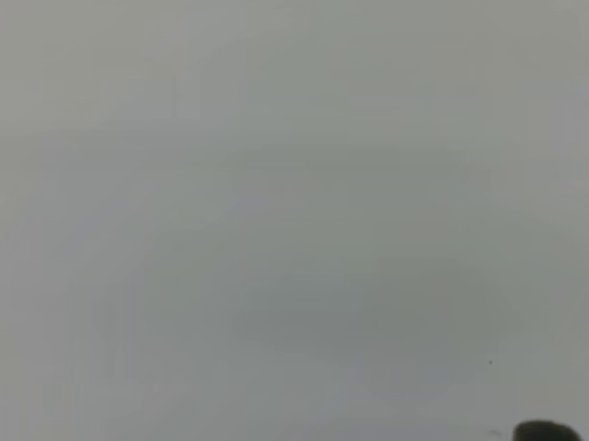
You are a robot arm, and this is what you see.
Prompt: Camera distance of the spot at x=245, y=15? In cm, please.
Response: Roughly 59.5 cm from the viewpoint.

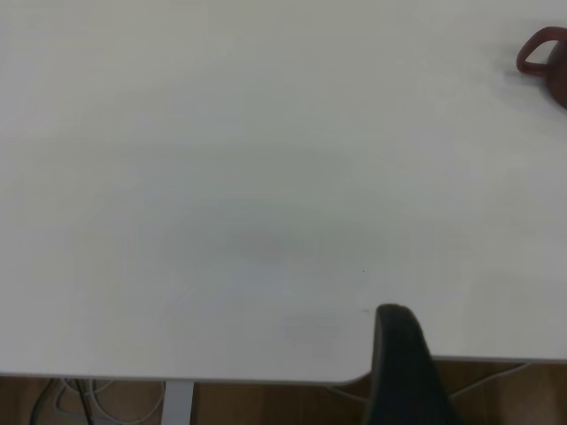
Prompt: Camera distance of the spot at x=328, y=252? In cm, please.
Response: Roughly 49.8 cm from the viewpoint.

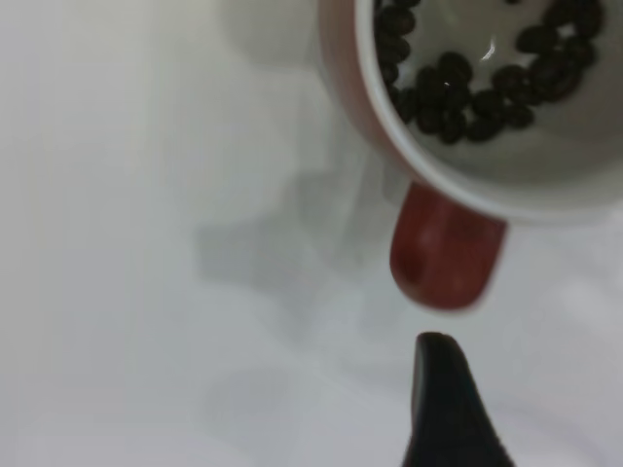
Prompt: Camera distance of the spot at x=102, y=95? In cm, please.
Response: Roughly 21.8 cm from the viewpoint.

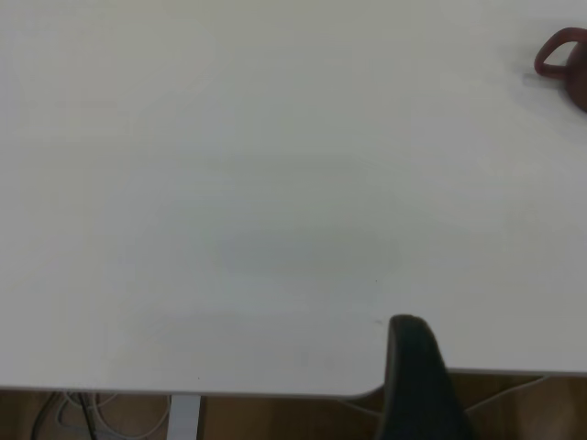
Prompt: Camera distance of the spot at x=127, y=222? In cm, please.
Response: Roughly 51.4 cm from the viewpoint.

